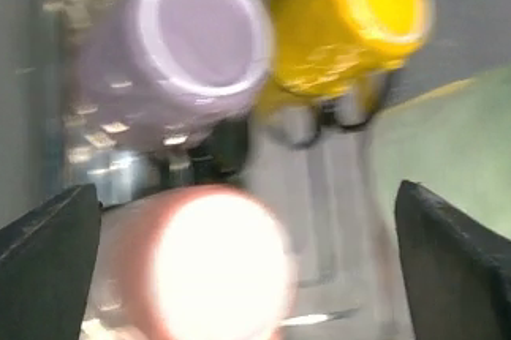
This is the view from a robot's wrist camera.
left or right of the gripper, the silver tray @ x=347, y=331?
I'd say right.
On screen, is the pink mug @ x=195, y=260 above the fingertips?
No.
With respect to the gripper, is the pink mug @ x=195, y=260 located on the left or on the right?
Looks like left.
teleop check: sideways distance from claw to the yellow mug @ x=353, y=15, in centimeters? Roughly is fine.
That's 6 centimetres to the right.
